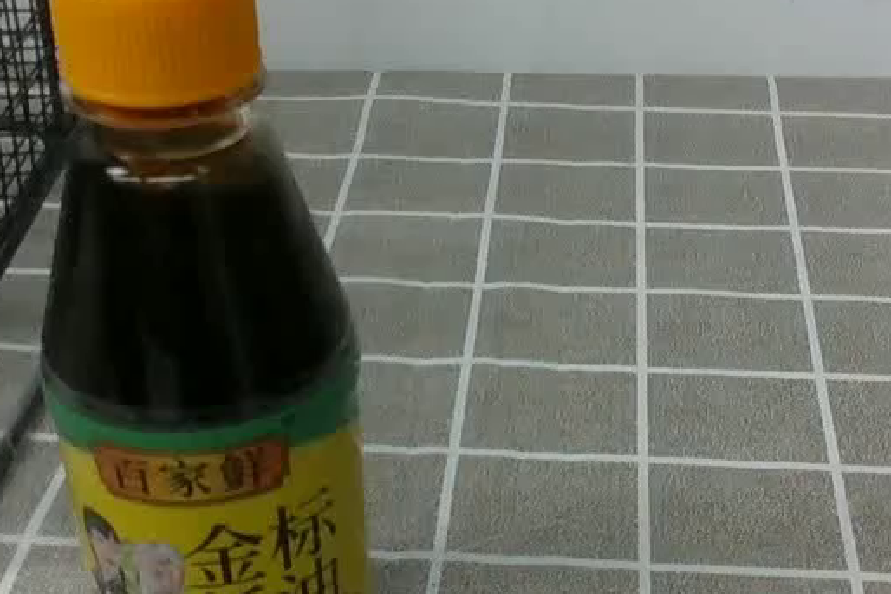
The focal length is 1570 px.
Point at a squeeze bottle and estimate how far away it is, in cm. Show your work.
Location: (207, 371)
Edge pixels: (50, 273), (328, 256)
Apparent size = sqrt((328 - 50)^2 + (273 - 256)^2) = 279 px
Real size ≈ 4.7 cm
Distance from the camera = focal length * real size / apparent size = 1570 * 4.7 / 279 = 26.4 cm
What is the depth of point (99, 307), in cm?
26.0
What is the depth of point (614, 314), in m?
0.46
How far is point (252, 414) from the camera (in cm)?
26.9
